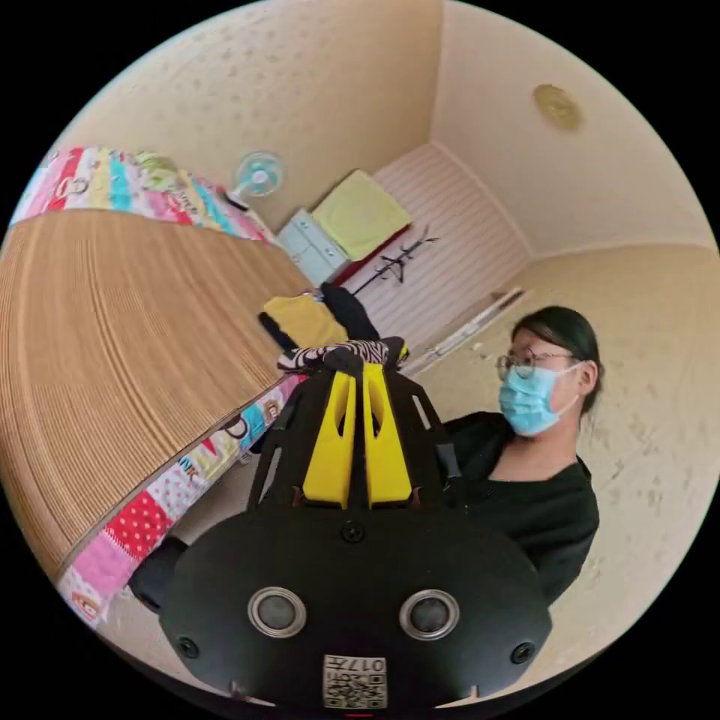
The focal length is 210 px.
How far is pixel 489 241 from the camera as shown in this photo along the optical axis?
2378mm

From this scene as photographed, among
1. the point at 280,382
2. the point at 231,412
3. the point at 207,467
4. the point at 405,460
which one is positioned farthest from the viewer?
the point at 280,382

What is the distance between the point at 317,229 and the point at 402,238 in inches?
44.31

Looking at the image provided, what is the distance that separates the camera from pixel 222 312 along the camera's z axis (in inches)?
24.28

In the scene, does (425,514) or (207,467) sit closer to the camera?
(425,514)

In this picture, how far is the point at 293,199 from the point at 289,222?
1.137 feet

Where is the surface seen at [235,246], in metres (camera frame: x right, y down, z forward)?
(-0.706, -0.671, 0.941)

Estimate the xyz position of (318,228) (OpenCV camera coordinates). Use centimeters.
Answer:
(-55.7, -172.3, 227.7)

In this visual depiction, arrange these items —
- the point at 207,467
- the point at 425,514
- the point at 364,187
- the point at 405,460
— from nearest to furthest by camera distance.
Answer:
the point at 425,514, the point at 405,460, the point at 207,467, the point at 364,187

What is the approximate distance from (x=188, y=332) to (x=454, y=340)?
2363 millimetres

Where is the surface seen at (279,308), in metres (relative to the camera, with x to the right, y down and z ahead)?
(-0.325, -0.227, 0.769)

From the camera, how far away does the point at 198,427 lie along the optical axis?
354mm

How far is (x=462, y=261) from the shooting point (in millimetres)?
2548

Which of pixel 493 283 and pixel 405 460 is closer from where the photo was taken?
pixel 405 460

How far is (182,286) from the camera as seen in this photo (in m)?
0.509

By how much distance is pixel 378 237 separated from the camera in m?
2.353

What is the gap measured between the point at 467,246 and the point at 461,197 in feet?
2.510

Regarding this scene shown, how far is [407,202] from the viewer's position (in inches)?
94.35

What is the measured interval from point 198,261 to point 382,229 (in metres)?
2.294

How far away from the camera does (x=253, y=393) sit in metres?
0.543

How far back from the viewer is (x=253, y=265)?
982mm

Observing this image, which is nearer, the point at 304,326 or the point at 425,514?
the point at 425,514

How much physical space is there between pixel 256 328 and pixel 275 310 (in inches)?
3.85
